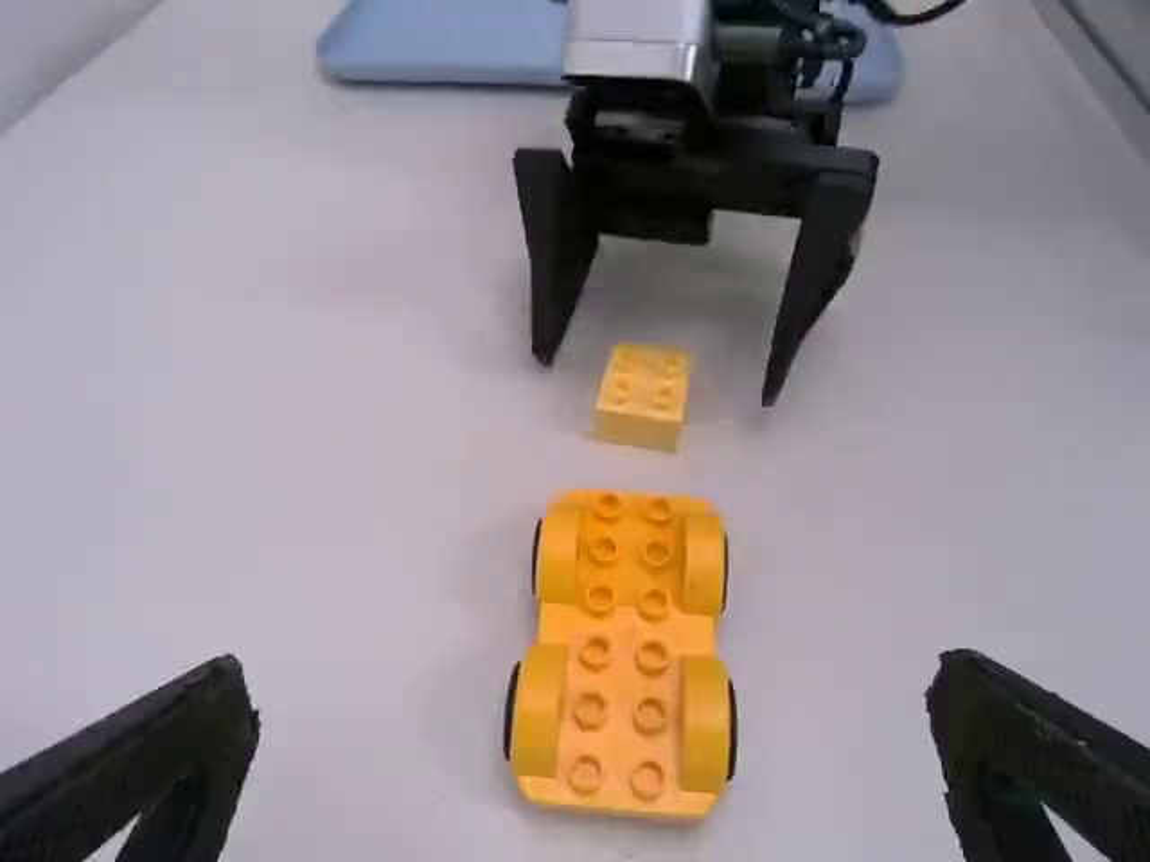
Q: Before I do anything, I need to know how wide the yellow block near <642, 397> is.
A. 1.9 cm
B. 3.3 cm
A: B.
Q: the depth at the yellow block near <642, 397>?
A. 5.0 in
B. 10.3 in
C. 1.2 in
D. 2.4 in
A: B.
